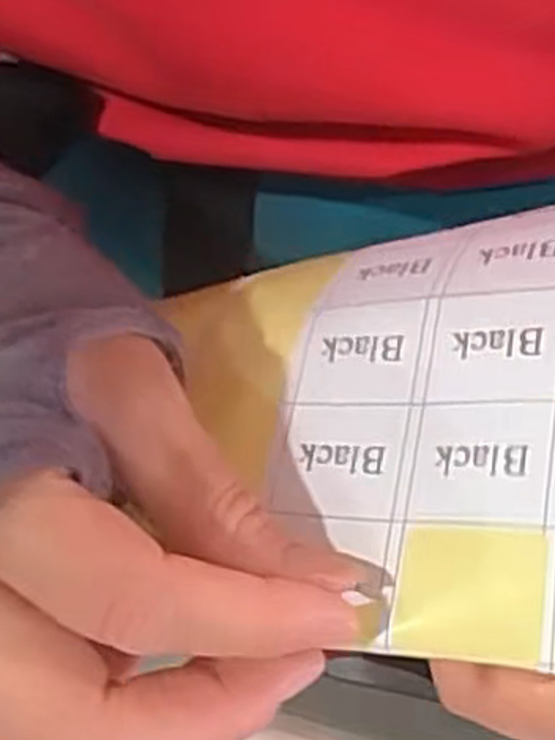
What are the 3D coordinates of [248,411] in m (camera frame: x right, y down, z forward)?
(-0.007, 0.010, 0.245)

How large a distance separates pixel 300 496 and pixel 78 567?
0.206 ft

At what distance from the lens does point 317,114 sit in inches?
11.74

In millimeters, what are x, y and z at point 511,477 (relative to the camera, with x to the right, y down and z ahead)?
(48, 22, 210)

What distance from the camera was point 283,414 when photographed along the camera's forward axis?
0.791 ft

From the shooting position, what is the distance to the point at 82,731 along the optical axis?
0.185 metres

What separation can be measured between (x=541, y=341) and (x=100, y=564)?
0.335 ft

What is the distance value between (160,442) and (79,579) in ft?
0.130

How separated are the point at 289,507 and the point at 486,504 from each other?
1.75 inches

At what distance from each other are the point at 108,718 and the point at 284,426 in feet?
0.261

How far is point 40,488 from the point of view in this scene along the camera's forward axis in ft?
0.610

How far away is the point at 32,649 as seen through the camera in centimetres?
18.8

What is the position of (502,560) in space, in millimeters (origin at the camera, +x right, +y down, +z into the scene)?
(45, 38, 205)

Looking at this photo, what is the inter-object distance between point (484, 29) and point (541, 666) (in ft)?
0.493

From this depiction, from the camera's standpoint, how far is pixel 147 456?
21.1 centimetres

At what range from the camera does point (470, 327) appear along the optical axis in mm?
231

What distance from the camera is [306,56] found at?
0.912ft

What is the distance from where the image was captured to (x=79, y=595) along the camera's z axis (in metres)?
0.182
